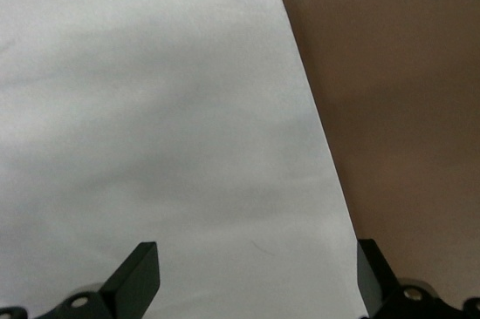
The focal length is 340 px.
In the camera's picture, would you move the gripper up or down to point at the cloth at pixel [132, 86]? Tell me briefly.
It has to go up to point at the cloth at pixel [132, 86].
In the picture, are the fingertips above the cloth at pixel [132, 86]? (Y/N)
N.
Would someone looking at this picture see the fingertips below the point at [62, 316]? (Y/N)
N.
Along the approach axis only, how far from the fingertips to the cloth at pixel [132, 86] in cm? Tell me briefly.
Approx. 4.6 cm.
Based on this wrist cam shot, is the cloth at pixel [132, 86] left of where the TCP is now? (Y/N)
Y
